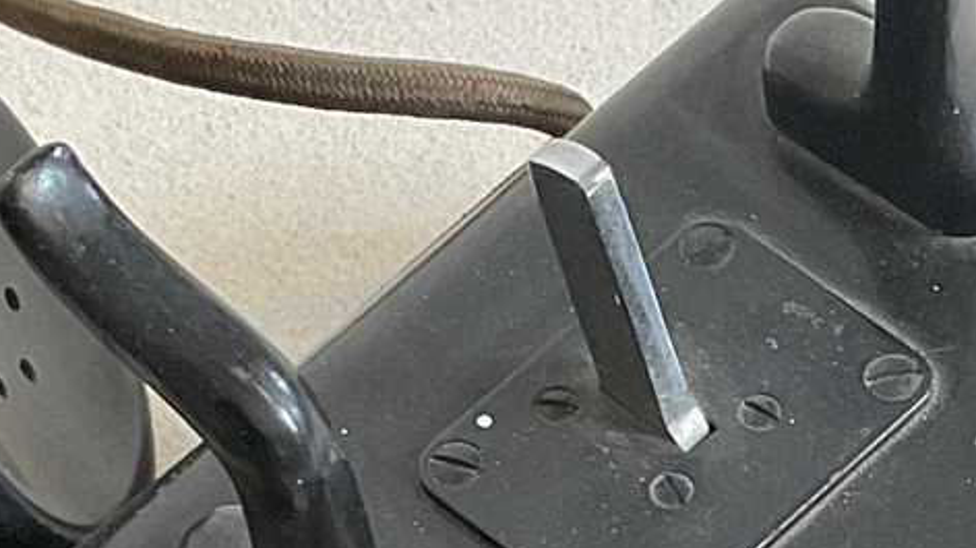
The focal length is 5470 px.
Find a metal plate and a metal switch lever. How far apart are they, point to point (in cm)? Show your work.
Metal plate: at (639, 484), depth ≈ 55.8 cm
Metal switch lever: at (615, 292), depth ≈ 55.1 cm
Offset across the image ≈ 1.9 cm
Depth offset = 55.8 - 55.1 = 0.7 cm
Straight-line distance = sqrt(offset across the image^2 + depth offset^2) = sqrt(1.9^2 + 0.7^2) = 2.0 cm
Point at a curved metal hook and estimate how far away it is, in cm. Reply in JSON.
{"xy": [265, 458], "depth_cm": 52.0}
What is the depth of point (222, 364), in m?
0.52
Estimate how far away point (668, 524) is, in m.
0.56
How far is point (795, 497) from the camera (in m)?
0.56
